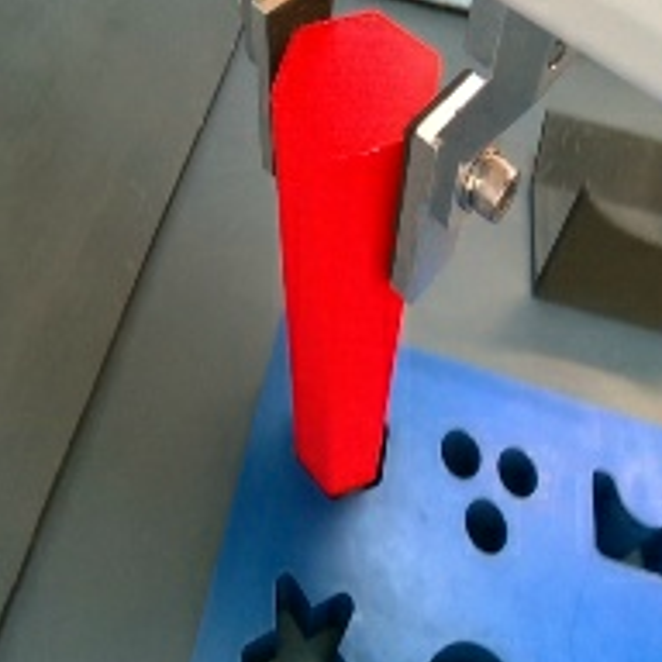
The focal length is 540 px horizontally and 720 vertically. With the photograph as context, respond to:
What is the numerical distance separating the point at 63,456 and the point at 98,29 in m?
0.20

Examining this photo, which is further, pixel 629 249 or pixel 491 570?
pixel 629 249

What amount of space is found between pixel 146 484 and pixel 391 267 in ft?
0.64

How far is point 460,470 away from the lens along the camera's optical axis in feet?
0.90

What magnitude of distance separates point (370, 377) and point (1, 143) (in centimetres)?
22.0

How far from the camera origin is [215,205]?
0.37 metres

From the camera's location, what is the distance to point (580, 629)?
225 millimetres

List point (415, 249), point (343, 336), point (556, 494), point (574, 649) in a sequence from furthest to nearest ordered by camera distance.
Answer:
1. point (556, 494)
2. point (574, 649)
3. point (343, 336)
4. point (415, 249)

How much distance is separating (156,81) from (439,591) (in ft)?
0.98

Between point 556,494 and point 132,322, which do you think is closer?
point 556,494

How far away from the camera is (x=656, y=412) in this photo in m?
0.33

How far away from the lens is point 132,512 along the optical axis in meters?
0.28

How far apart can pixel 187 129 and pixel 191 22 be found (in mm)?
67

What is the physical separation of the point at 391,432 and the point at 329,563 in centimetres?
5.5

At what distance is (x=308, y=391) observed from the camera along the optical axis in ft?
0.62

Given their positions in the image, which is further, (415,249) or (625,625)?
(625,625)

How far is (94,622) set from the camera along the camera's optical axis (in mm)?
255

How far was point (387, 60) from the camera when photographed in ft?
0.43

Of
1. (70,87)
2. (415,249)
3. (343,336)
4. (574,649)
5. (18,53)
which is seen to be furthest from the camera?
(70,87)

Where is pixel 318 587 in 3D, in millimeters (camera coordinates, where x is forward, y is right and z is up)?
(223, -5, -79)

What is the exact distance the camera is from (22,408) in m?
0.27

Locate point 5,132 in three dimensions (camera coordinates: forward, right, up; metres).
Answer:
(0.271, -0.169, 0.077)

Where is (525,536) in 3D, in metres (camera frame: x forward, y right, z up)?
(0.240, 0.085, -0.067)
